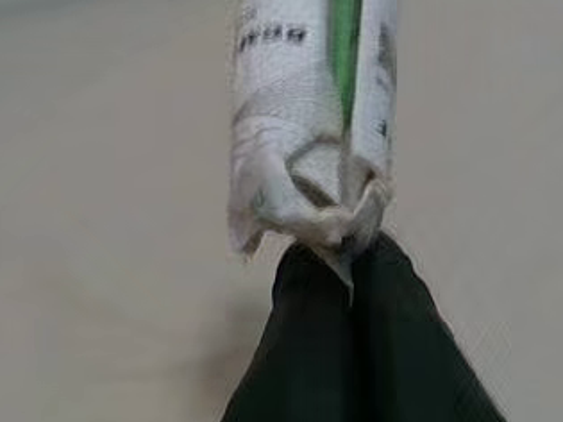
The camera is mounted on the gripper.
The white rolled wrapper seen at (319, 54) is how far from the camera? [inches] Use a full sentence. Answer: The white rolled wrapper seen at (319, 54) appears at a camera distance of 4.7 in.
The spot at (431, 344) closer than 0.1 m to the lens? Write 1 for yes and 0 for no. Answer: 1
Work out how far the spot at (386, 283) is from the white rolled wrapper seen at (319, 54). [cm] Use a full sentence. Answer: The 3D distance between the spot at (386, 283) and the white rolled wrapper seen at (319, 54) comes to 4.9 cm.
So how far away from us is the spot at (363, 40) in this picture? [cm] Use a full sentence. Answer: The camera sees the spot at (363, 40) at a depth of 12.1 cm.
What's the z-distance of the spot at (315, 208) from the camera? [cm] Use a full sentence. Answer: Along the camera's viewing axis, the spot at (315, 208) is 9.6 cm out.
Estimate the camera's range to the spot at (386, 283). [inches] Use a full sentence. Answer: The z-distance from the camera to the spot at (386, 283) is 3.4 in.
